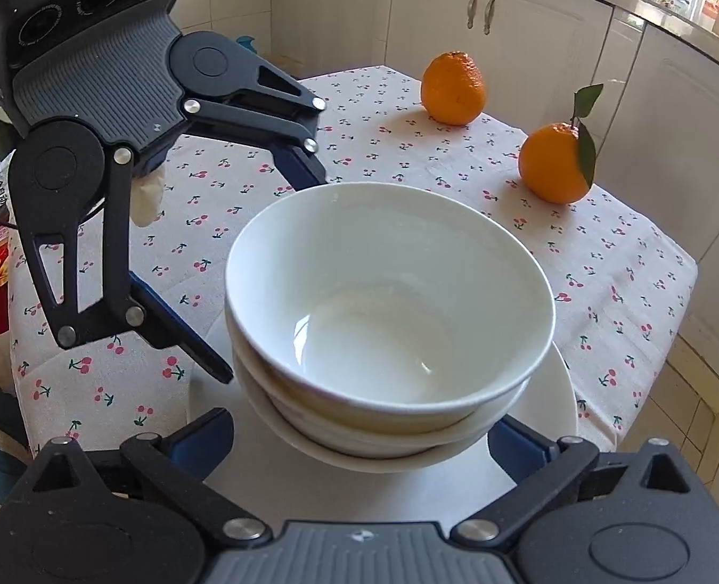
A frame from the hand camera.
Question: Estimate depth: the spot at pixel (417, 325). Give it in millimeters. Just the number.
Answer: 149

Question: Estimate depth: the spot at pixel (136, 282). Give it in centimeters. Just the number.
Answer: 13.0

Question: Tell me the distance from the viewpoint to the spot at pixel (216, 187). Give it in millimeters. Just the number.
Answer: 336

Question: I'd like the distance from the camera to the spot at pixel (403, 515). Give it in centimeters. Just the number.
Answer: 15.9

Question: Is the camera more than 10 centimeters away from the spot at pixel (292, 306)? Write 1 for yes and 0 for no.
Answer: 1

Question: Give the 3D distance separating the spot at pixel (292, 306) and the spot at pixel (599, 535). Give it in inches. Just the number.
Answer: 4.8

